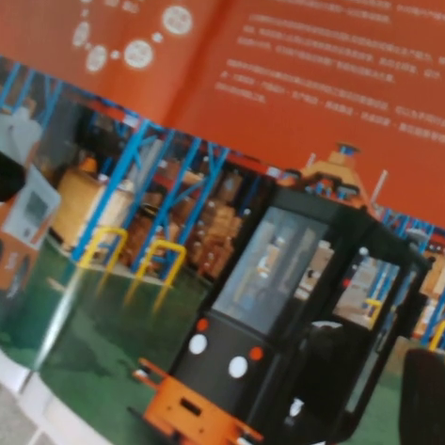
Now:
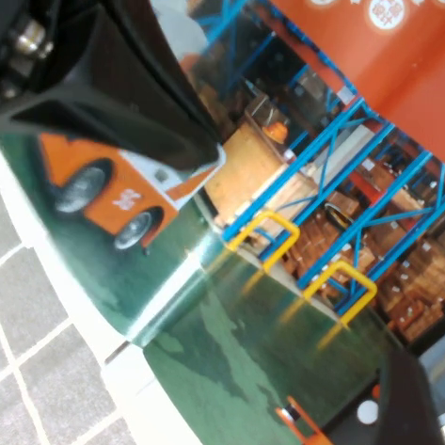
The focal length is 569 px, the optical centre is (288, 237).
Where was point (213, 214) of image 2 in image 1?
[60, 243]
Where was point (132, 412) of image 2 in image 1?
[48, 423]
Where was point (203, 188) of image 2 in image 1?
[50, 227]
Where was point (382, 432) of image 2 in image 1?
on the gripper
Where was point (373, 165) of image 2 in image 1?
[166, 163]
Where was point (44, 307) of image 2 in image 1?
out of view
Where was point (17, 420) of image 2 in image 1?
out of view
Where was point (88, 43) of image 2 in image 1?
out of view
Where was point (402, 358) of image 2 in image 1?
on the gripper
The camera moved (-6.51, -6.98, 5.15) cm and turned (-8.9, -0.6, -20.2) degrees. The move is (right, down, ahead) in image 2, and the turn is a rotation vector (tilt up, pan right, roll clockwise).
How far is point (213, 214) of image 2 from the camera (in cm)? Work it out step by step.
In image 1: (60, 243)
Lens distortion: small
Without the rotation = (60, 243) rotated by (8.9, 0.6, 20.2) degrees = (90, 76)
Shift in y = 76 − 214 = -138 px
Pixels from centre = 76 − 237 = -161 px
Depth = (focal length × move down − pixels from centre × move ahead) ÷ shift = (569 × (-6.98) − (-161) × 5.15) ÷ (-138) = (-3971.62 − (-829.15)) ÷ (-138) = -3142.47 ÷ (-138) = 22.8 cm
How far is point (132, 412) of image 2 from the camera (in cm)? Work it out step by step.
In image 1: (48, 423)
Lens distortion: small
Without the rotation = (48, 423) rotated by (8.9, 0.6, 20.2) degrees = (28, 241)
Shift in y = 241 − 412 = -171 px
Pixels from centre = 241 − 237 = 4 px
Depth = (focal length × move down − pixels from centre × move ahead) ÷ shift = (569 × (-6.98) − 4 × 5.15) ÷ (-171) = (-3971.62 − 20.6) ÷ (-171) = -3992.22 ÷ (-171) = 23.3 cm
